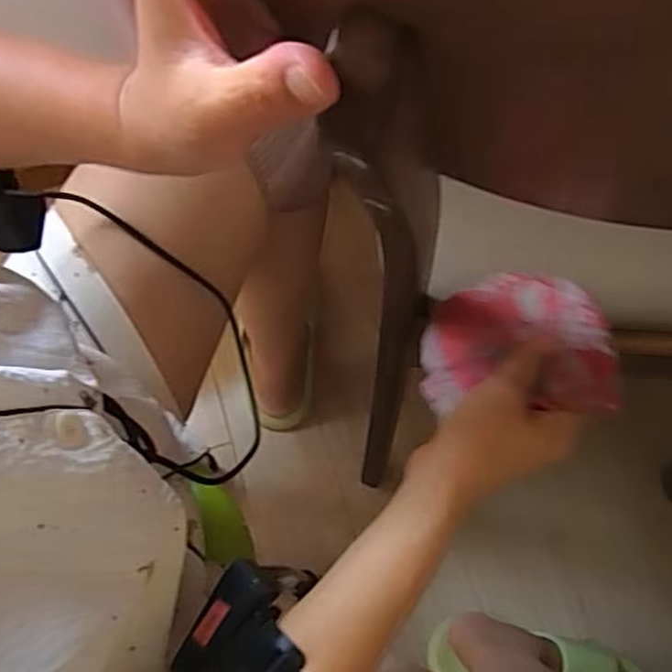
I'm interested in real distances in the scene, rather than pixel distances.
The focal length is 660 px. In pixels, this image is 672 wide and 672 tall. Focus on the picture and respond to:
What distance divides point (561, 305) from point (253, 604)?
266 mm

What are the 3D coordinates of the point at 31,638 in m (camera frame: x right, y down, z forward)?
(-0.116, 0.117, 0.263)

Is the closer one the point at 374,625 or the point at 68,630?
the point at 68,630

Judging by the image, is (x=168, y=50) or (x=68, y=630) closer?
(x=168, y=50)

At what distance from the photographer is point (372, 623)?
1.113 ft

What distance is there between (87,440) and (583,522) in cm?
66.6

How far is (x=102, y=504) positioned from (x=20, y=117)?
17.3 cm

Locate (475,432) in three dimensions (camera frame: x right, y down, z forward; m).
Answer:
(0.080, 0.055, 0.367)

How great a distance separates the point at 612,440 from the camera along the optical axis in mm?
802

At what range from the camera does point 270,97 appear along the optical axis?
0.214 m

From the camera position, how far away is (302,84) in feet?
0.676

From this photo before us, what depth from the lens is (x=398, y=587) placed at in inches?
13.54

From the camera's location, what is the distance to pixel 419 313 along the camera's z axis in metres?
0.537

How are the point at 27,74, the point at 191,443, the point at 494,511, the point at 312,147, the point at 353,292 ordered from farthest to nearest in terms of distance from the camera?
the point at 353,292 > the point at 494,511 > the point at 312,147 > the point at 191,443 > the point at 27,74

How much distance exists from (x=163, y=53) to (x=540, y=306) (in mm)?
285

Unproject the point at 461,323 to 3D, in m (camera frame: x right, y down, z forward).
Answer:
(0.090, -0.008, 0.463)

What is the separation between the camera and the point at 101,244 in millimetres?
533

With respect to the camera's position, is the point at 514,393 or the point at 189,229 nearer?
the point at 514,393

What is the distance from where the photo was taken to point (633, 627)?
0.781 metres

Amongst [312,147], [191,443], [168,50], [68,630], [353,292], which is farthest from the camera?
[353,292]

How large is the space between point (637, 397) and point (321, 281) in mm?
449

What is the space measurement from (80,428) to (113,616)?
86 millimetres

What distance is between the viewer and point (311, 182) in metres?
0.618
